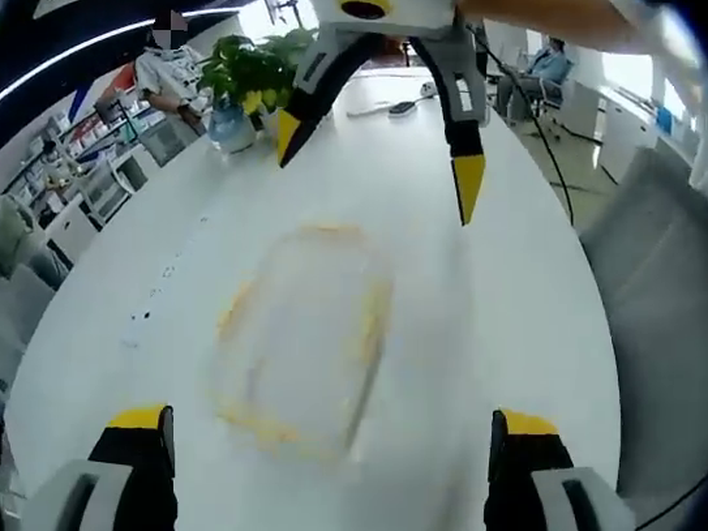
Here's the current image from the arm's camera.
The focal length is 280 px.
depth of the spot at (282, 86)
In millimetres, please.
About 521 millimetres.
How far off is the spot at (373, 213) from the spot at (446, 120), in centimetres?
It's about 23 centimetres.
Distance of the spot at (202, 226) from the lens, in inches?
Somewhere near 17 inches.
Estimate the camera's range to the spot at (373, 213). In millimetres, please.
Roughly 374 millimetres from the viewpoint.
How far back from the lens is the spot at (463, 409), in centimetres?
19 centimetres or so.
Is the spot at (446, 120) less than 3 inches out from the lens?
no
